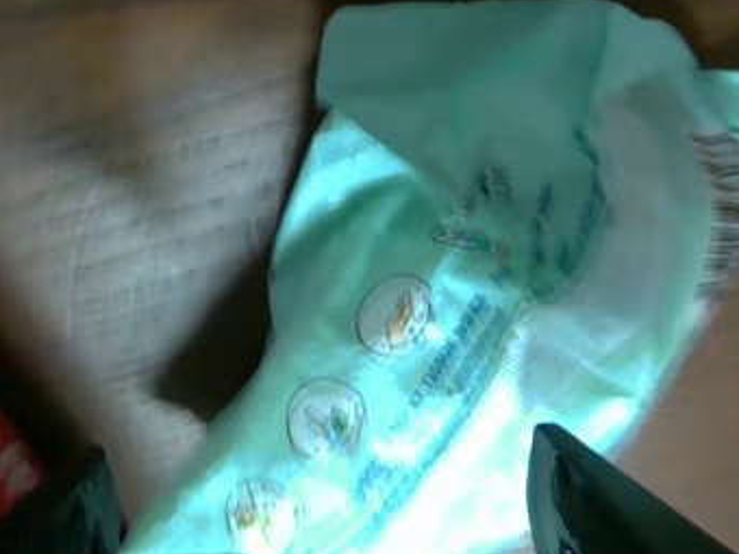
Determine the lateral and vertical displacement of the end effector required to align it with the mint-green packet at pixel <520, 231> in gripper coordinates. You'd move 3 centimetres to the right and 3 centimetres up.
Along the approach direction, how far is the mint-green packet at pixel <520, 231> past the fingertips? About 2 centimetres along the axis.
